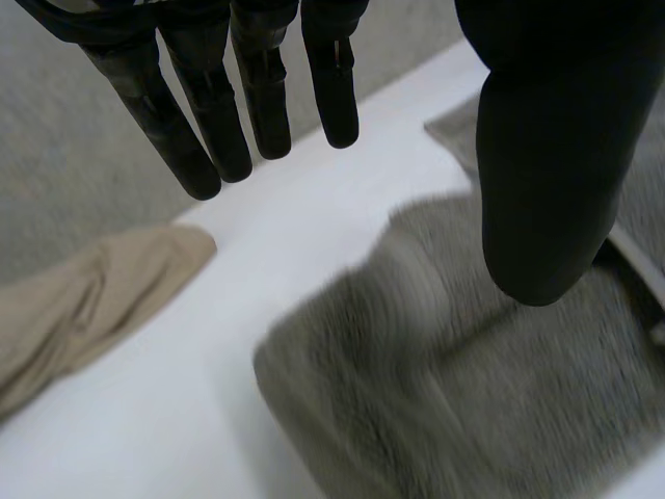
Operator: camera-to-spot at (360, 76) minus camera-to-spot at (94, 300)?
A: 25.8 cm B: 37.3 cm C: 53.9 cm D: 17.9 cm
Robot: B
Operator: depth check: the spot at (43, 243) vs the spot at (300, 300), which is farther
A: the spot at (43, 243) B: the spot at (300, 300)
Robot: A
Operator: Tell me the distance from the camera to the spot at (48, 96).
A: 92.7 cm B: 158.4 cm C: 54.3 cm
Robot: C
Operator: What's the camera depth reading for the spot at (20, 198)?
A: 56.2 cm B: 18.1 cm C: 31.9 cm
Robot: A
